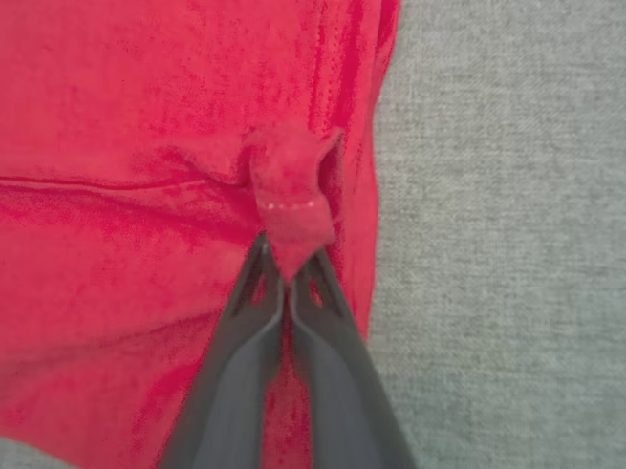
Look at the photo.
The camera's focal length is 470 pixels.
What's the camera depth reading for the spot at pixel column 121, row 45, in cm? Format: JSON
=> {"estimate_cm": 13.5}
What's the camera depth reading for the spot at pixel column 62, row 346, in cm? Format: JSON
=> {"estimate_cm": 11.7}
What's the camera depth reading for the spot at pixel column 11, row 81, in cm? Format: JSON
=> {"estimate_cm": 13.7}
What's the camera depth reading for the spot at pixel column 394, row 360, in cm? Format: JSON
=> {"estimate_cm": 11.1}
What's the camera depth reading for the spot at pixel column 323, row 39, in cm? Format: JSON
=> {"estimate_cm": 12.7}
